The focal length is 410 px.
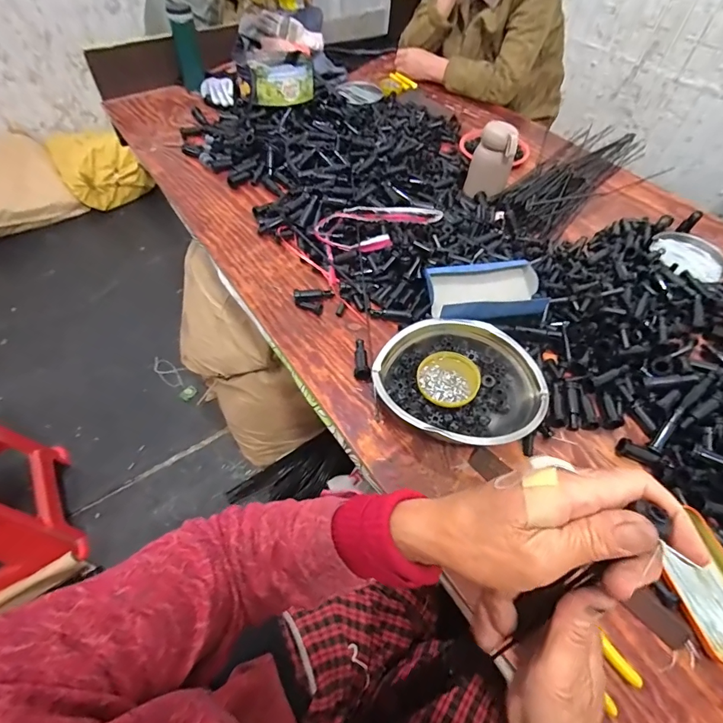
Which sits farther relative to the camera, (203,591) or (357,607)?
(357,607)

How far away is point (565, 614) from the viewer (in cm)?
23.6

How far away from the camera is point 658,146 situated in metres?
1.680

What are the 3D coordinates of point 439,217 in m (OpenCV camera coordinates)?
(0.142, -0.263, 0.742)

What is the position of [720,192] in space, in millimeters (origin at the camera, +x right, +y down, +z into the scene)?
(1386, -650, 1567)

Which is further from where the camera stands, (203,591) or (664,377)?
(664,377)

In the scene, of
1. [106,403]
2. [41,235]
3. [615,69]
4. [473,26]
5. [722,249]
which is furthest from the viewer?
[41,235]

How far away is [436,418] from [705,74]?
6.070 ft

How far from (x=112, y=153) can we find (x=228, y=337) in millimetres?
1868

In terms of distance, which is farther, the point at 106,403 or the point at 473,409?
the point at 106,403

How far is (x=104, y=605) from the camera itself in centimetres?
22.4

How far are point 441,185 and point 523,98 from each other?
734 millimetres

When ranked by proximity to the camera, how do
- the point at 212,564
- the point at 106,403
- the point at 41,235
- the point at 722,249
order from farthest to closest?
1. the point at 41,235
2. the point at 106,403
3. the point at 722,249
4. the point at 212,564

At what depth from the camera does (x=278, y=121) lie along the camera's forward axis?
1.041 metres

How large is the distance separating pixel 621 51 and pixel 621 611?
2136mm

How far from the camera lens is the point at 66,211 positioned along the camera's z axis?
222.4 cm

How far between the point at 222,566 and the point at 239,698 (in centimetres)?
24.7

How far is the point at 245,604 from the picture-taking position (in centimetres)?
31.4

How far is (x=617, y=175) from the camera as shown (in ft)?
3.150

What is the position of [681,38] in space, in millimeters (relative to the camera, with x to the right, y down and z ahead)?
(1178, -1189, 1495)

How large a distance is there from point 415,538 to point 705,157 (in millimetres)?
2042

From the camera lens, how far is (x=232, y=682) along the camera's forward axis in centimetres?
45.4

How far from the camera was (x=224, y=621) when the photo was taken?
295 millimetres
